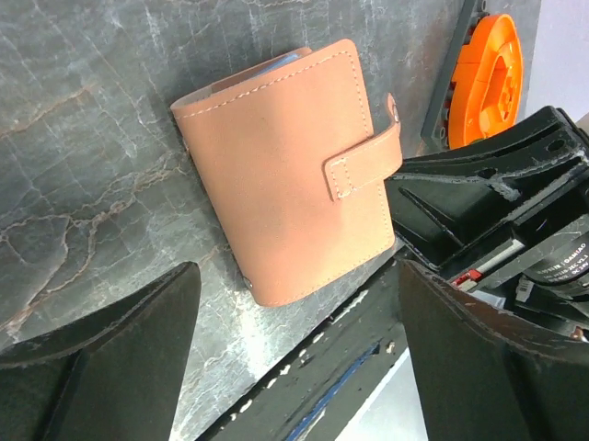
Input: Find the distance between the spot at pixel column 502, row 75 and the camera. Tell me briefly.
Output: Maybe 34.8 cm.
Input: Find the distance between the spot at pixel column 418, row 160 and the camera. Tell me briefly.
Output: Maybe 22.9 cm.
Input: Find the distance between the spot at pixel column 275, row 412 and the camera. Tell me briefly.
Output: Maybe 25.2 cm.
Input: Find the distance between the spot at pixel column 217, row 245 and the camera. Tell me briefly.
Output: Maybe 18.4 cm.
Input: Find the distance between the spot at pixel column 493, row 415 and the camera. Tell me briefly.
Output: Maybe 7.4 cm.
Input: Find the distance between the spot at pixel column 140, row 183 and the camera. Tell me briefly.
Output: Maybe 14.9 cm.
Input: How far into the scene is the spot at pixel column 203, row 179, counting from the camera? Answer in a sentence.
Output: The camera is 16.1 cm from the spot at pixel column 203, row 179.
